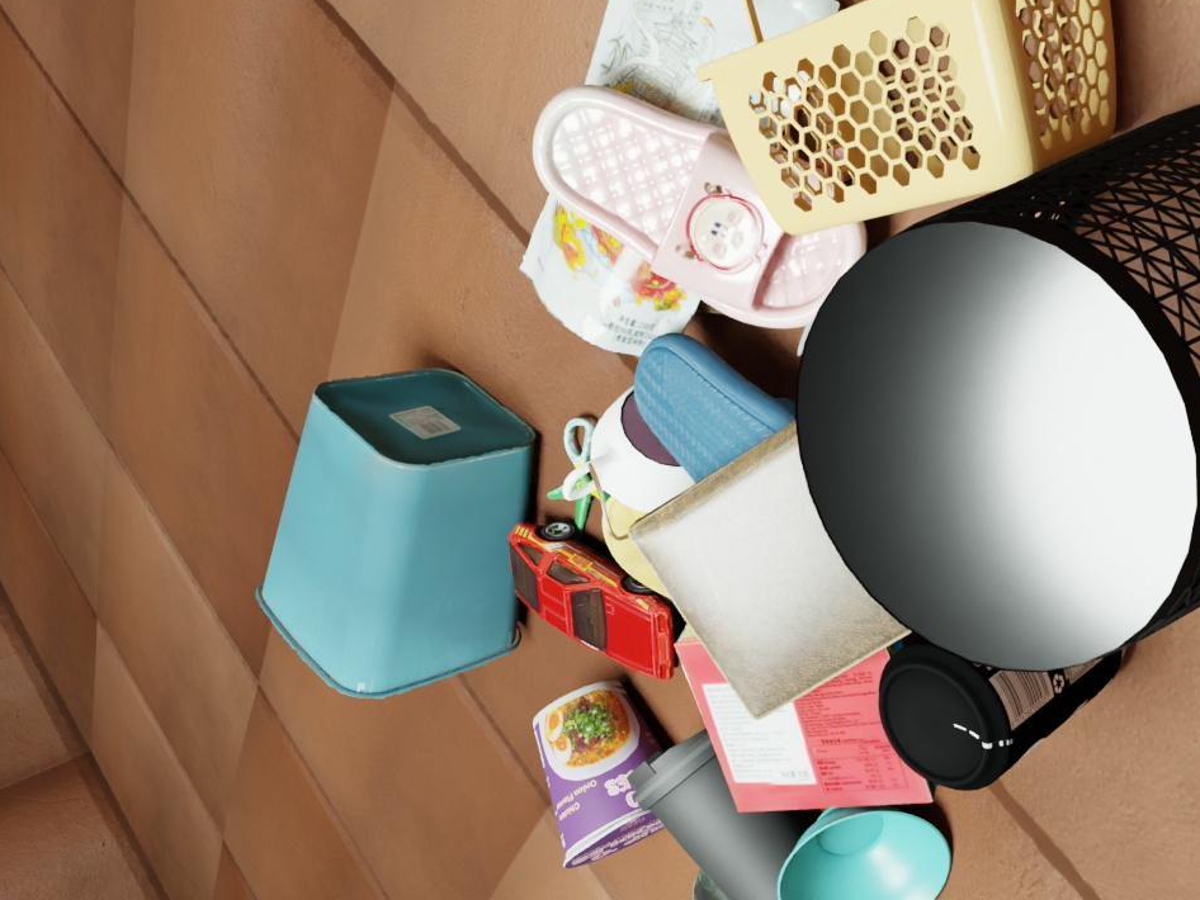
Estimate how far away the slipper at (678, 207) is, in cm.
70.3
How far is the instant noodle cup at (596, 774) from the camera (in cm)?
98.1
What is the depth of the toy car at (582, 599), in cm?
97.2
